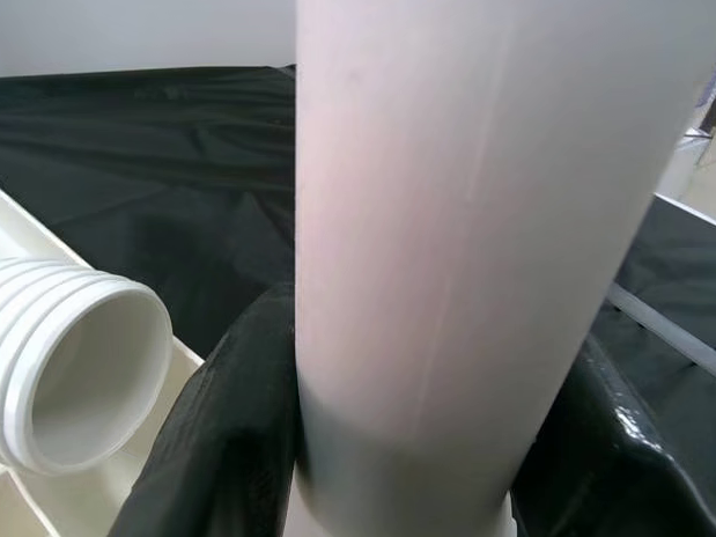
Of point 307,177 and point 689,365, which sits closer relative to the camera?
point 307,177

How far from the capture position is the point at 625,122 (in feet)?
0.14

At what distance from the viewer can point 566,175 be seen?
0.149ft

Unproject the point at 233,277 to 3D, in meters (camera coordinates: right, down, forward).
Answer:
(-0.082, 0.006, 0.303)

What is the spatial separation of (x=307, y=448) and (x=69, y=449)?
10.0 cm

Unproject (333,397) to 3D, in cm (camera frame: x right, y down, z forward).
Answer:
(-0.3, 1.6, 5.7)

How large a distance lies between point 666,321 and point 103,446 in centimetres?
34.9

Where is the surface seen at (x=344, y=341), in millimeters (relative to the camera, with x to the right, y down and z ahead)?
(-2, 8, 53)

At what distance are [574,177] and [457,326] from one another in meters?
0.02

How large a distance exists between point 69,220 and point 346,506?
0.38 meters

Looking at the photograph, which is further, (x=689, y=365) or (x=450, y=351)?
(x=689, y=365)

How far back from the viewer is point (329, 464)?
6.4 centimetres

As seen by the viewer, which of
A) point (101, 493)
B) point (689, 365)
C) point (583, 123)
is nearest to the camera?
point (583, 123)

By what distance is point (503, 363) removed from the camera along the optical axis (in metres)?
0.05

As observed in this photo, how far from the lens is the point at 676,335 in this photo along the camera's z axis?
12.31 inches

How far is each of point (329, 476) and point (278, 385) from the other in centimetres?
1.6

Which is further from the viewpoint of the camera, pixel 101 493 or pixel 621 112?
pixel 101 493

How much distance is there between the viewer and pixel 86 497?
5.61 inches

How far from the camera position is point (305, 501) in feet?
0.24

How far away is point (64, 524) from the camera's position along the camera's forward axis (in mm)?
136

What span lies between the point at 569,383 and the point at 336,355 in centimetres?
3.1

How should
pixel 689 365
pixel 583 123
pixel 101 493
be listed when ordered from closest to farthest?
pixel 583 123 → pixel 101 493 → pixel 689 365

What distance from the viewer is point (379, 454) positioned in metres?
0.06
